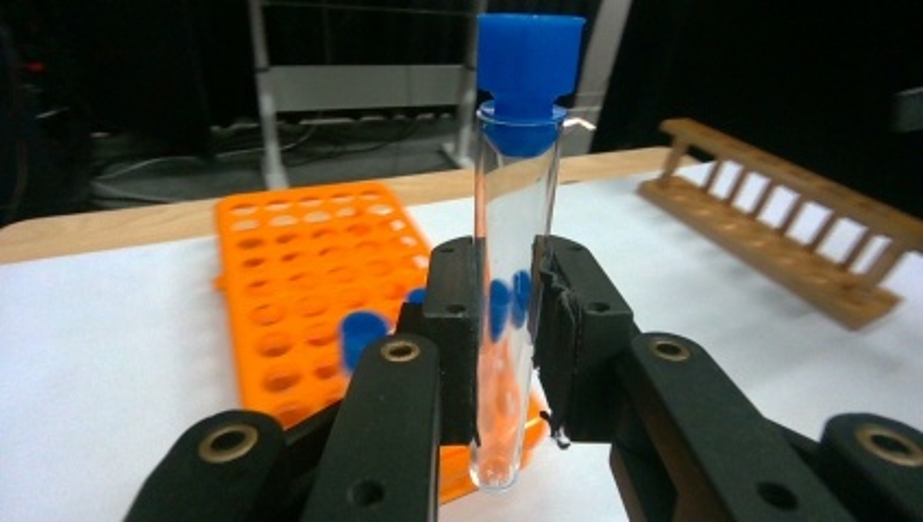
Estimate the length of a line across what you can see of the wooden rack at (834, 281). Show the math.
Physical span ≈ 21.6 cm
Opposite edges: (662, 172), (888, 276)
Span in pixels = sqrt((888 - 662)^2 + (276 - 172)^2) = 249 px
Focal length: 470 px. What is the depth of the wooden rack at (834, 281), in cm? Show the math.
Distance = focal length * physical span / span in pixels = 470 * 21.6 / 249 = 40.8 cm
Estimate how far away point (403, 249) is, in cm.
30.8
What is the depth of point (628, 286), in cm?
38.7
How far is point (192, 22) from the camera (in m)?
1.324
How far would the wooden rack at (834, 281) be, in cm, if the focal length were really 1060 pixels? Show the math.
Distance = focal length * physical span / span in pixels = 1060 * 21.6 / 249 = 92.0 cm
